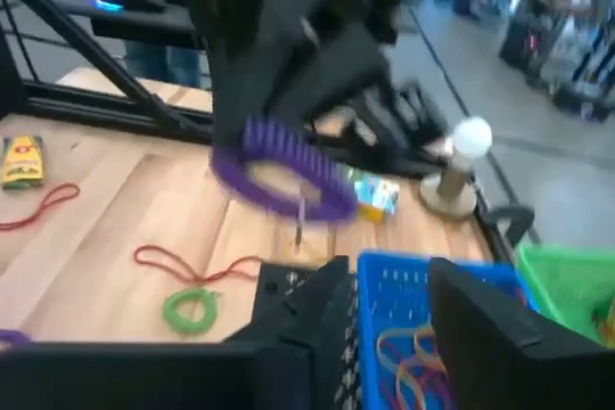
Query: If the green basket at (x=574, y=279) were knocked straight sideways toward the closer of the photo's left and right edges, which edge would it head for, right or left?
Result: Right
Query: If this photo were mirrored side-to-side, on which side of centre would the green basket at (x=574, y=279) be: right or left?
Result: Left
